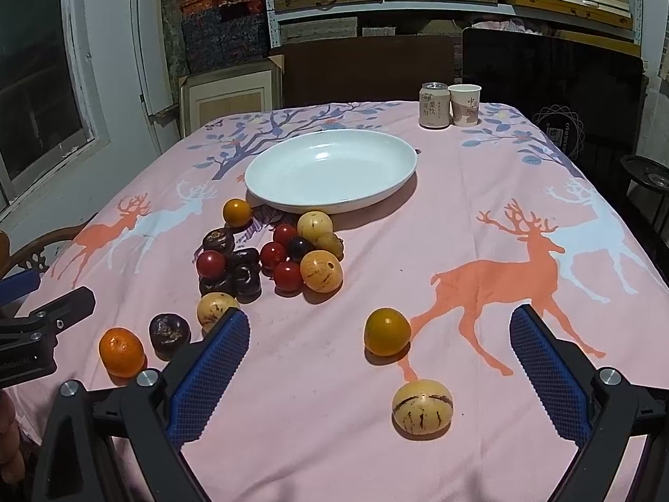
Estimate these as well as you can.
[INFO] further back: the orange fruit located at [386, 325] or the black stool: black stool
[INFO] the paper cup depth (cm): 63
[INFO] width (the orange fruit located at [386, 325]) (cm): 4
